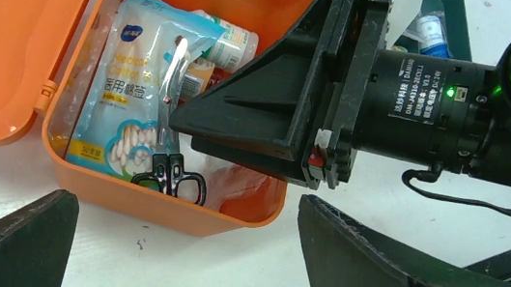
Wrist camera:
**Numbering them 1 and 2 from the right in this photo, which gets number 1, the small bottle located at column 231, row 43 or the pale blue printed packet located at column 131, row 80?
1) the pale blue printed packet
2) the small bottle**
2

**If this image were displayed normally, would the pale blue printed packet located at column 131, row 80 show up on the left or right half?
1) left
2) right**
1

